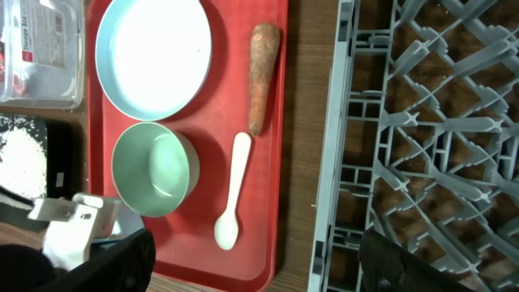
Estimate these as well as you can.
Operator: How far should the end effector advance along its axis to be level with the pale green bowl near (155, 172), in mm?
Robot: I'd say 257 millimeters.
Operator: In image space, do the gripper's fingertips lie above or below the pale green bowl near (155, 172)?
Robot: In the shot, the gripper's fingertips are below the pale green bowl near (155, 172).
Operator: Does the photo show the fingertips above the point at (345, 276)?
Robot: Yes.
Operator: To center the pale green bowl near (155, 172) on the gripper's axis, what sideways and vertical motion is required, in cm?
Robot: It's 14.9 centimeters to the left and 12.1 centimeters down in the gripper's frame.
